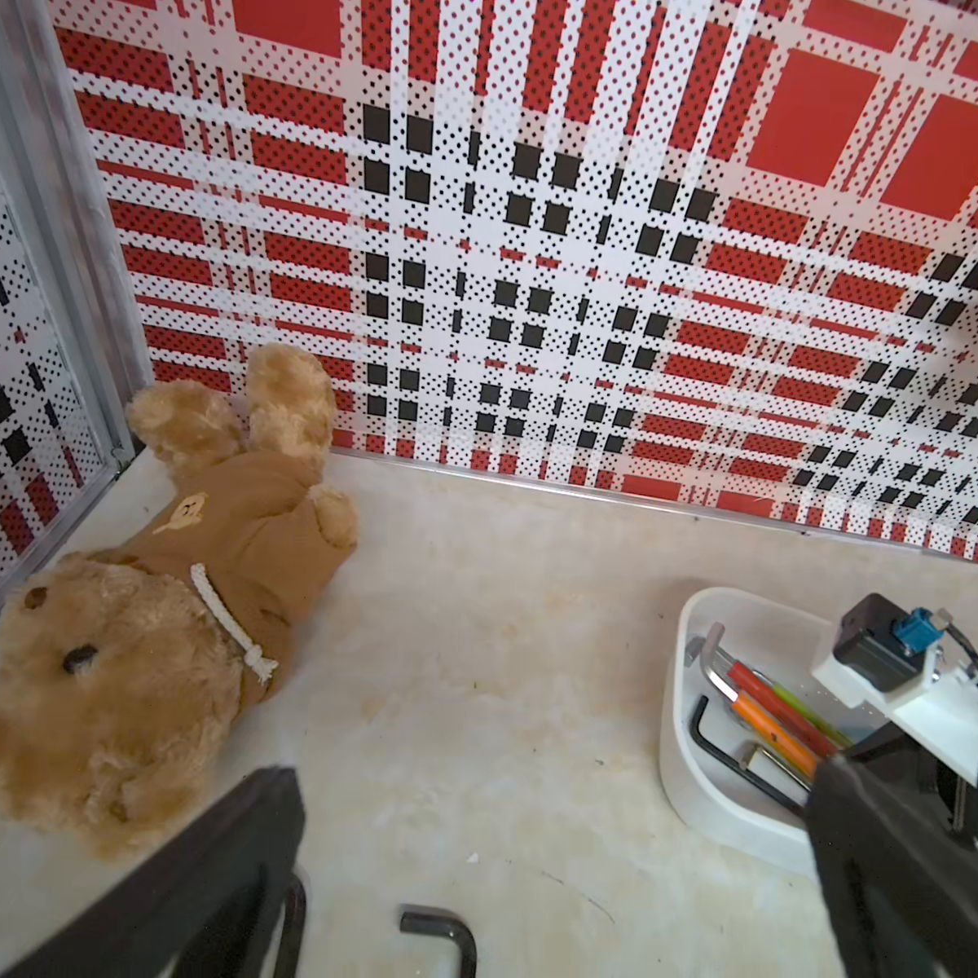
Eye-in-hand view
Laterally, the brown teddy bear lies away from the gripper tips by twenty centimetres to the left.
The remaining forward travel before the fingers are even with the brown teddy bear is fifteen centimetres.
